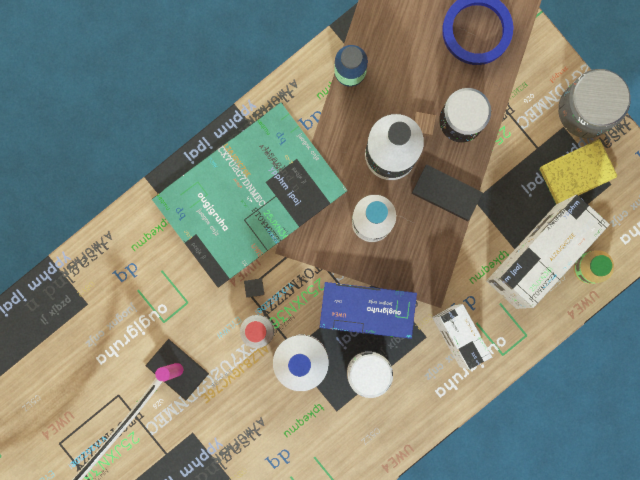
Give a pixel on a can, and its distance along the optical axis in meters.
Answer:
(465, 115), 2.507 meters

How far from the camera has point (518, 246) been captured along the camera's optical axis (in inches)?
102.47

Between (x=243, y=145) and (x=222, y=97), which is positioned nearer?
(x=243, y=145)

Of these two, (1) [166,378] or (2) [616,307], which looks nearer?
(1) [166,378]

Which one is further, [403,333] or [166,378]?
[403,333]

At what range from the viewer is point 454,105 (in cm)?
250.8

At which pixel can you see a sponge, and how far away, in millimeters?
[578,171], 2589 millimeters

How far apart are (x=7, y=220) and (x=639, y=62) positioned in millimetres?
1206

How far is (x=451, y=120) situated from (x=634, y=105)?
885 mm

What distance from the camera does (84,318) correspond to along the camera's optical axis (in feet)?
8.585

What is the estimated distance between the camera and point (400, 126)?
2327 millimetres

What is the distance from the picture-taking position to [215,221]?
2605 mm

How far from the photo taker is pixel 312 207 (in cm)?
260.6

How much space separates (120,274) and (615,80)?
30.31 inches

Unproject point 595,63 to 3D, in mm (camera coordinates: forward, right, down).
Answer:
(3298, 511, -327)

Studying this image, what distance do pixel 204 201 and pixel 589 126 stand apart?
1.863 ft

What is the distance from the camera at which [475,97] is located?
8.229ft

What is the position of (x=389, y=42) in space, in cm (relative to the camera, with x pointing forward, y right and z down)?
(263.5, 10.3, -29.3)

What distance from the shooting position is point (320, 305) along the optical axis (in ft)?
8.587
